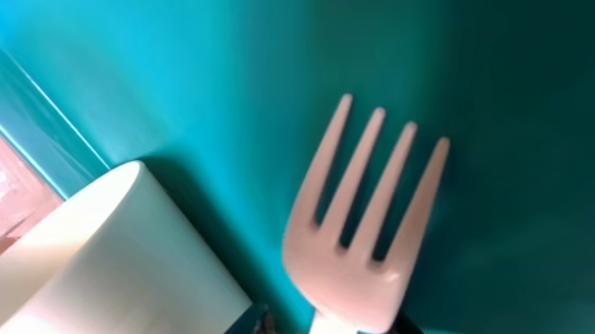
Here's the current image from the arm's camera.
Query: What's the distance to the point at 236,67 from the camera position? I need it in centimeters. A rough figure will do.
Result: The camera is 8 cm from the point at 236,67.
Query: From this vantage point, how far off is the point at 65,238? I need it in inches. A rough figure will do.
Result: That's 5 in.
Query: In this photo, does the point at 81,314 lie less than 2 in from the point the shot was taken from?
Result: no
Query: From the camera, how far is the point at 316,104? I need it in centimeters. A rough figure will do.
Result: Its depth is about 7 cm.
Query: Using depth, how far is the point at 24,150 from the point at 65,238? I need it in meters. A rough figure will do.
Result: Somewhere around 0.03 m.
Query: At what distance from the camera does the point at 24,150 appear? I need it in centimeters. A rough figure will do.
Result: Roughly 14 cm.
